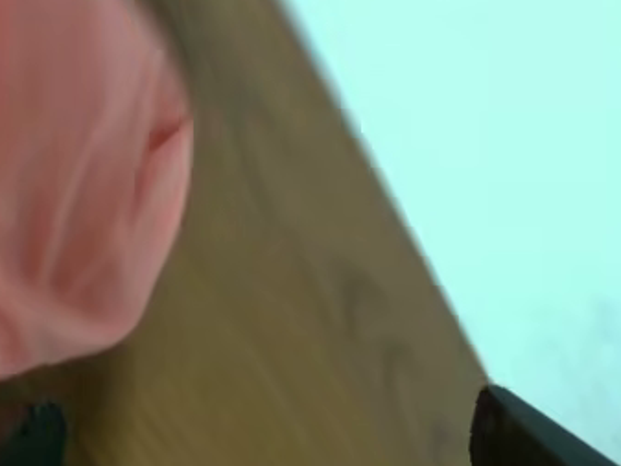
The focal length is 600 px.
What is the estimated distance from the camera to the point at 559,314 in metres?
0.560

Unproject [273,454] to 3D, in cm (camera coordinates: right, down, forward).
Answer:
(-2.9, 16.5, 45.2)

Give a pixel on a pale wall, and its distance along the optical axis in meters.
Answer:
(585,93), 0.417 meters

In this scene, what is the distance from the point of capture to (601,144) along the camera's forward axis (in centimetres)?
43.4

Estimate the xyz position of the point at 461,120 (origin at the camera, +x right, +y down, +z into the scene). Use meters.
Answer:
(0.118, -0.089, 0.482)

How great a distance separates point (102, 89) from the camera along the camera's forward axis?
212 mm

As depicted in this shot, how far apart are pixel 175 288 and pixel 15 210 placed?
219 mm

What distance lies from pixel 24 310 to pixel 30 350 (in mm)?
15

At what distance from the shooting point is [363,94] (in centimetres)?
51.6

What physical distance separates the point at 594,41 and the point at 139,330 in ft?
1.132

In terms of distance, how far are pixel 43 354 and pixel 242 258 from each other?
0.804ft

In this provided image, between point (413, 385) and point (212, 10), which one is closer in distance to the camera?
point (212, 10)

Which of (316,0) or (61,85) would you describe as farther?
(316,0)

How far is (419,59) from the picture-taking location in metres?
0.466

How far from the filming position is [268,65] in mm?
470

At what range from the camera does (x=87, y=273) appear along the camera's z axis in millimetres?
216

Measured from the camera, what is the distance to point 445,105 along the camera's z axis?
0.481m

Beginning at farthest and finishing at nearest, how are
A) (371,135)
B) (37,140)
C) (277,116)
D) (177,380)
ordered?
1. (371,135)
2. (277,116)
3. (177,380)
4. (37,140)
